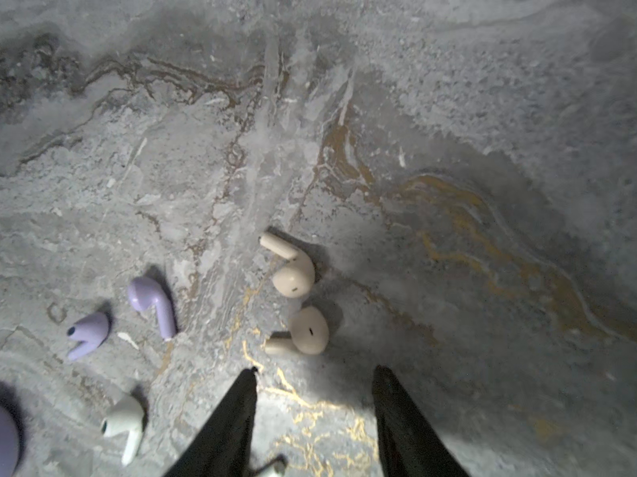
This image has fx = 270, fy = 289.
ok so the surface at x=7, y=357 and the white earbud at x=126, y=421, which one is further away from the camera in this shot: surface at x=7, y=357
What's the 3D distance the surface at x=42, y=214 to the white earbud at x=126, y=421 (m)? 0.120
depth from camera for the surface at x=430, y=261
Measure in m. 0.107
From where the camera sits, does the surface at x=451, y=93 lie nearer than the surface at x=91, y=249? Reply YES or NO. YES.
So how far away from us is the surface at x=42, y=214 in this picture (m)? 0.153
